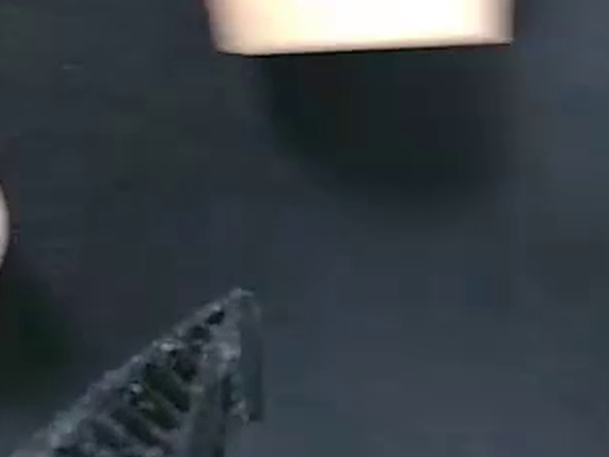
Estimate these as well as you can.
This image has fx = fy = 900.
[request] The point at <184, 244> to the point at <182, 18>, how far, in cm?
[reply] 5.1 centimeters
[request] How far does the camera sit from the point at <184, 244>, in cm?
[reply] 20.7 centimeters
[request] i need the depth for the point at <590, 400>
Report lengths in cm.
[reply] 22.3 centimeters
[request] From this vantage point, how far off is the point at <457, 412>, in cm?
[reply] 21.9 centimeters
[request] Depth to the point at <46, 159>, please. Report lengths in cm.
[reply] 20.1 centimeters
[request] Let me know the depth of the point at <182, 18>. Report lengths in cm.
[reply] 20.2 centimeters
[request] Can you tell how far the point at <176, 275> is from the camera, in cm?
[reply] 20.7 centimeters
[request] the camera and the point at <522, 452> more than 13 centimeters apart?
[reply] yes
